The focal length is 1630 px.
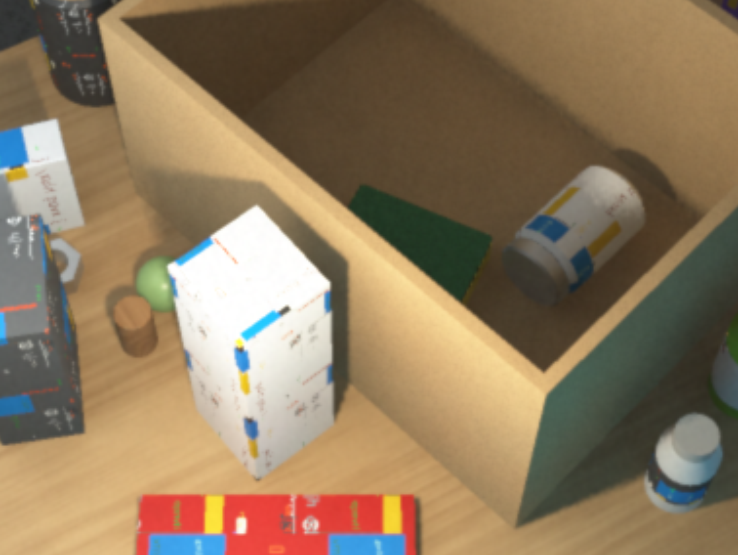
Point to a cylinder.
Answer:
[135,327]

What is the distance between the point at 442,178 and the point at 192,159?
0.24m

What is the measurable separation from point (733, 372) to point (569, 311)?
0.14 m

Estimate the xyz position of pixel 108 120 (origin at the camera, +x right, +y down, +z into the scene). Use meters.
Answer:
(-0.212, -0.128, 1.322)

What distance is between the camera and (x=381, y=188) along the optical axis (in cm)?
128.8

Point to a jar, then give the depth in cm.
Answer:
[573,235], 119.7 cm

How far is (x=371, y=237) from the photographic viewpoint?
1.01 meters

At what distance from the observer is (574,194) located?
121.7 cm

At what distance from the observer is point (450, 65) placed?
1347mm

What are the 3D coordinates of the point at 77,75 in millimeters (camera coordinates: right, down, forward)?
(-231, -160, 1284)

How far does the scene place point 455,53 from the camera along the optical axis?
1.35 m

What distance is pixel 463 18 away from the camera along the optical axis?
1335 millimetres

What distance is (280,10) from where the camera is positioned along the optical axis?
1.25 metres

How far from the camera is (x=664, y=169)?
126.4cm
